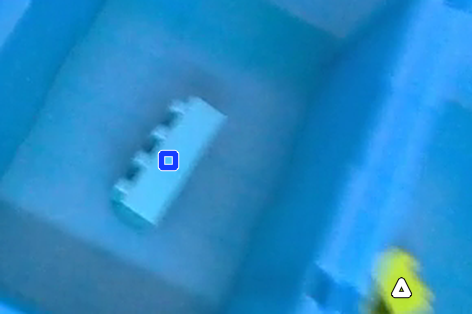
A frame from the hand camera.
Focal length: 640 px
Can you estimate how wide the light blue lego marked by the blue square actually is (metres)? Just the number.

0.027

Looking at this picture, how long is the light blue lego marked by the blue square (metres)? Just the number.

0.066

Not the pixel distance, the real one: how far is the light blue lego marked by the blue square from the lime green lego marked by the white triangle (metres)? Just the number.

0.129

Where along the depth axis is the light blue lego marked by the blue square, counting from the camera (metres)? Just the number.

0.300

